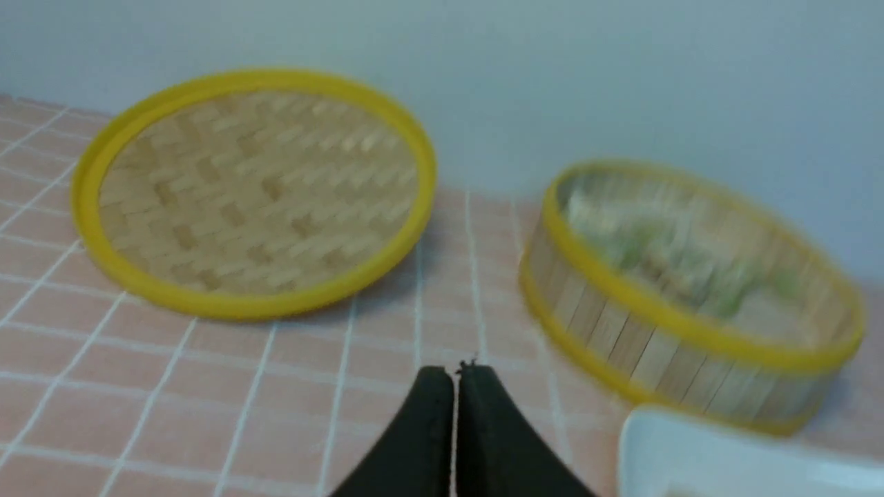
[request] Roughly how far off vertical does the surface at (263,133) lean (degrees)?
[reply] 61°.
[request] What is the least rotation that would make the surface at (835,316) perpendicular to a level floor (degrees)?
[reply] 14°.
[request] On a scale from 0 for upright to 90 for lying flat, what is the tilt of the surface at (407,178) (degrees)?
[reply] 58°.
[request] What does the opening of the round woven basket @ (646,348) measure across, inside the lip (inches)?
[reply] 10.1 inches.
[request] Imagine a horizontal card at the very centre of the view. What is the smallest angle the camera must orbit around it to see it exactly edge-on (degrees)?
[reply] 30°.
